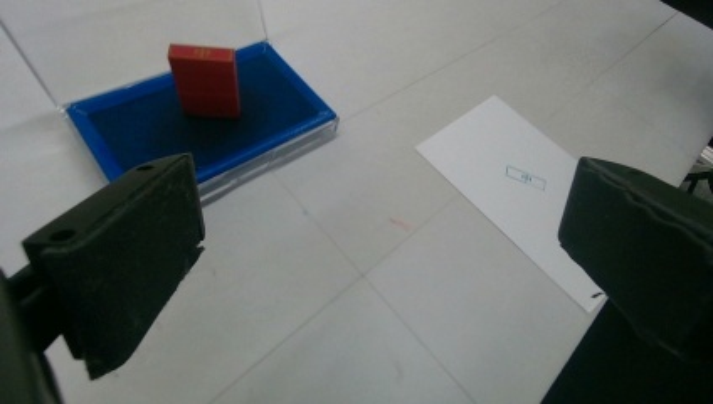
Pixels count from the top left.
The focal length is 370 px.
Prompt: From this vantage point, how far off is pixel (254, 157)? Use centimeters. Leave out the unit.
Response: 21.3

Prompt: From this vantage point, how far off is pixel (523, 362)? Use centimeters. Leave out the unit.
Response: 19.4

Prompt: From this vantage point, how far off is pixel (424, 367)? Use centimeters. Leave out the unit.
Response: 18.3

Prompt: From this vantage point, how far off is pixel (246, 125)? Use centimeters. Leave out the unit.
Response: 22.2

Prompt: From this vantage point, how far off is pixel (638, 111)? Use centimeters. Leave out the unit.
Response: 33.4

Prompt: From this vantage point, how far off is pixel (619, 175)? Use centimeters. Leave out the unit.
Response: 7.5

